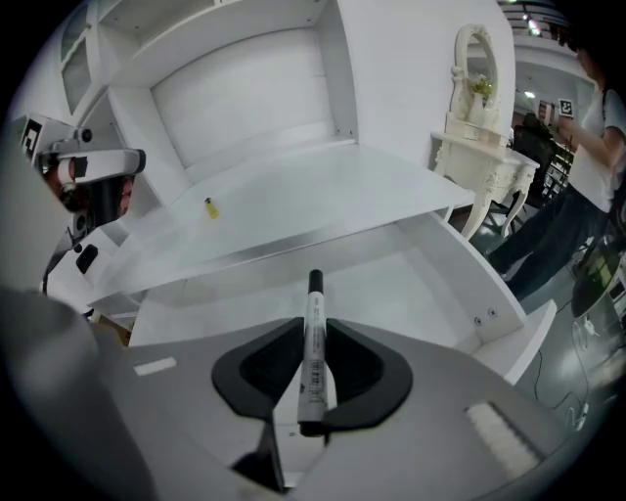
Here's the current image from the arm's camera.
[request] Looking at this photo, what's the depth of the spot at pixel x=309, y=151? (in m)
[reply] 0.413
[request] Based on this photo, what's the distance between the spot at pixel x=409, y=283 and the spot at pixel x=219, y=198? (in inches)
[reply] 15.7
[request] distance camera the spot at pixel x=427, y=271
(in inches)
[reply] 8.6
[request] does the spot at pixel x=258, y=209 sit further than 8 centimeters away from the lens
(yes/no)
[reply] yes
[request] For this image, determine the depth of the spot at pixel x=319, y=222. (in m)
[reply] 0.154
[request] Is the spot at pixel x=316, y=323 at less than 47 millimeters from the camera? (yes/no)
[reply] no
